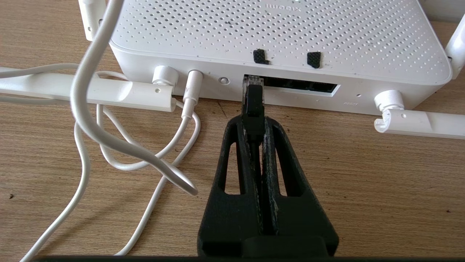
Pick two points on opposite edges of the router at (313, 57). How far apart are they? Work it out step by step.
Physical size ≈ 20.1 cm
Endpoints: (116, 57), (447, 57)
Size in pixels = 447 - 116 = 331 px
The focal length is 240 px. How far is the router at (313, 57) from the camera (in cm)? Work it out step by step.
Depth = focal length × physical size / size in pixels = 240 × 20.1 / 331 = 14.6 cm
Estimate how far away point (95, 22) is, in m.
0.147
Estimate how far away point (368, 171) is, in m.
0.144
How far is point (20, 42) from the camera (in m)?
0.173
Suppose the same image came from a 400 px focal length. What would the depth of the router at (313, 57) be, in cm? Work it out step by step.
Depth = focal length × physical size / size in pixels = 400 × 20.1 / 331 = 24.3 cm
